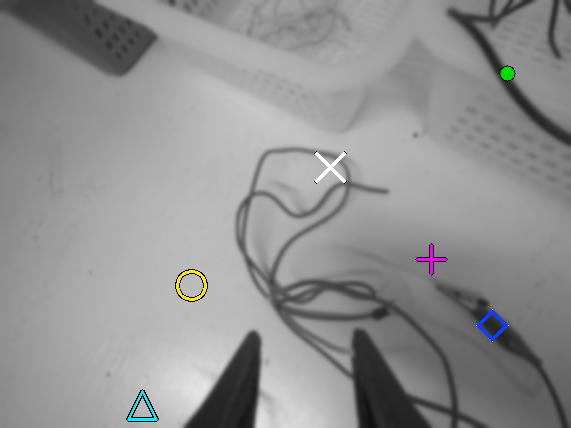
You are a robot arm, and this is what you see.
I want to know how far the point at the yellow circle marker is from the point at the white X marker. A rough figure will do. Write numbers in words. One hundred fifty millimetres
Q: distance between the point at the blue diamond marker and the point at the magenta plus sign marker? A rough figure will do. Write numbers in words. Fifty-one millimetres
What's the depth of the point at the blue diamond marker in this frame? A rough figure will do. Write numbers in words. One hundred forty-seven millimetres
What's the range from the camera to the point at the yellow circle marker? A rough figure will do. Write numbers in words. Two hundred eight millimetres
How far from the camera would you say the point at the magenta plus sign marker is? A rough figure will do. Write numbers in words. One hundred seventy-one millimetres
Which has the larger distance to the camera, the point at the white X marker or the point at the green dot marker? The point at the white X marker
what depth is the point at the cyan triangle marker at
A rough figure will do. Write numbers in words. One hundred ninety-two millimetres
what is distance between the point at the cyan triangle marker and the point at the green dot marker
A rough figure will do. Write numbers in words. Two hundred eighty-four millimetres
